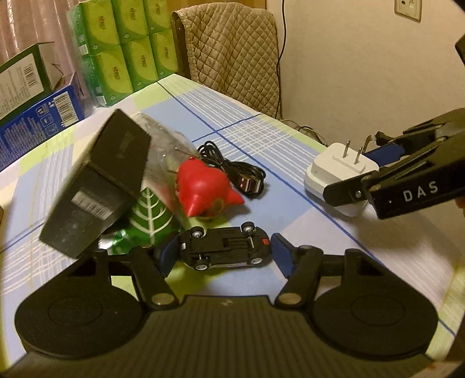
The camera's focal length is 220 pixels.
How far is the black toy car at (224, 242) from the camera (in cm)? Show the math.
Actual size ≈ 2.8 cm
Opposite edges: (223, 227), (226, 267)
Size in the image = √((226 − 223)² + (267 − 227)²) = 40 px
Distance = focal length × actual size ÷ size in the image = 220 × 2.8 ÷ 40 = 15.4 cm
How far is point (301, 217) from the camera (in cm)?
18.9
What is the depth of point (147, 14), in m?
0.380
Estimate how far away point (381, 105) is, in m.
0.529
